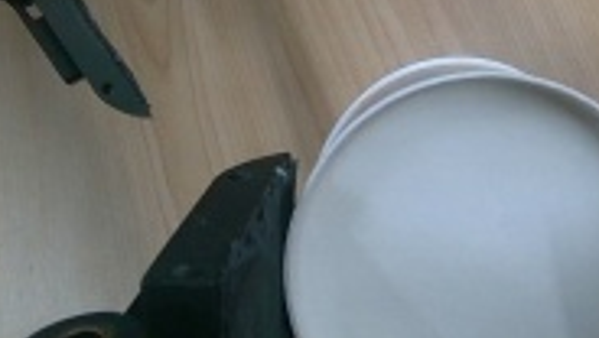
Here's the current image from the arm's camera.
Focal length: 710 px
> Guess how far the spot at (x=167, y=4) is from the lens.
The spot at (x=167, y=4) appears at a camera distance of 13.7 in.
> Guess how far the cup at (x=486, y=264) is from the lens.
The cup at (x=486, y=264) appears at a camera distance of 3.3 in.
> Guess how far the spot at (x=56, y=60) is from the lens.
The spot at (x=56, y=60) appears at a camera distance of 7.7 in.
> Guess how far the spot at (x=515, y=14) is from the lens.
The spot at (x=515, y=14) appears at a camera distance of 12.4 in.
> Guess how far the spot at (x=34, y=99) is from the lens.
The spot at (x=34, y=99) appears at a camera distance of 13.3 in.
